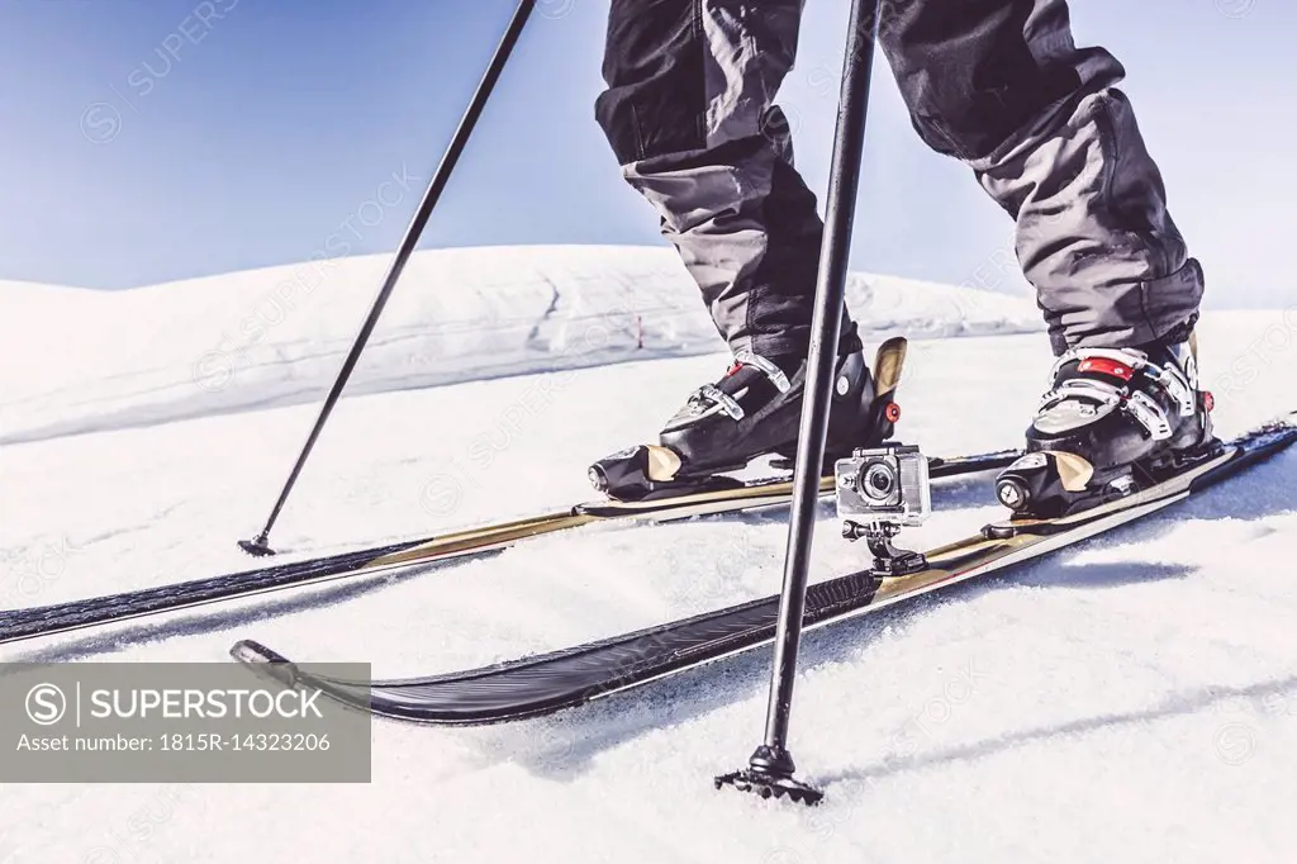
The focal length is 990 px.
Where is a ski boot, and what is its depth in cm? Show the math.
Position in the image: (754, 426)
Edge pixels: (590, 480), (899, 374)
Apparent size = sqrt((899 - 590)^2 + (480 - 374)^2) = 327 px
True size: about 31.2 cm
Depth = focal length * true size / apparent size = 990 * 31.2 / 327 = 94.5 cm
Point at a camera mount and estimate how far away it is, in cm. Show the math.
Position in the image: (884, 547)
Edge pixels: (847, 521), (917, 571)
Apparent size = sqrt((917 - 847)^2 + (571 - 521)^2) = 86 px
True size: about 5.9 cm
Depth = focal length * true size / apparent size = 990 * 5.9 / 86 = 67.9 cm
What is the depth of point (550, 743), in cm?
52.5
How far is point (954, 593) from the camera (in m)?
0.677
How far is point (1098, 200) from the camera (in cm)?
83.3
